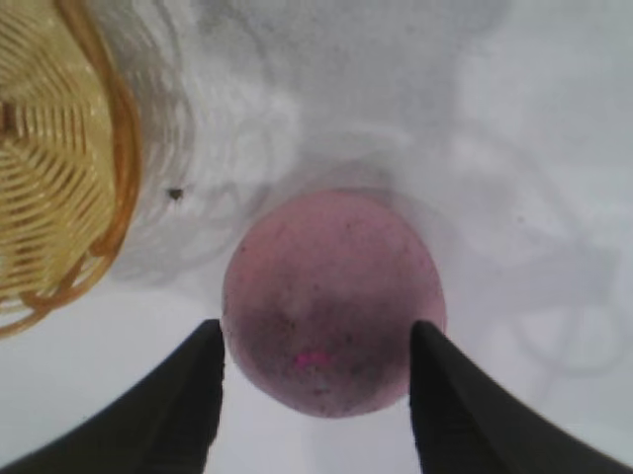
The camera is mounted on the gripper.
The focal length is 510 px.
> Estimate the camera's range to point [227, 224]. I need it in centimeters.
It's roughly 16.0 centimeters from the lens.
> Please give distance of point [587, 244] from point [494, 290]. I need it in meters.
Somewhere around 0.030 meters.
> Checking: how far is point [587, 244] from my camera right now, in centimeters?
Close to 15.2 centimeters.
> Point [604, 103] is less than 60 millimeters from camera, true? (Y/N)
N
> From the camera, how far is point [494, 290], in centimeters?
Maybe 15.9 centimeters.
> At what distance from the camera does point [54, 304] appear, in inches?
It's roughly 5.3 inches from the lens.
